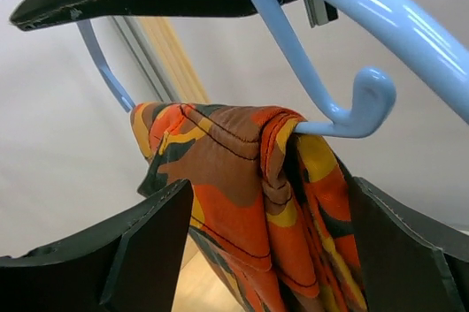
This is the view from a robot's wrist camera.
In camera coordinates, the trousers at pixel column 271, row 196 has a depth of 142 mm.
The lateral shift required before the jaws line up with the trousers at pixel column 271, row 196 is 1 mm to the right.
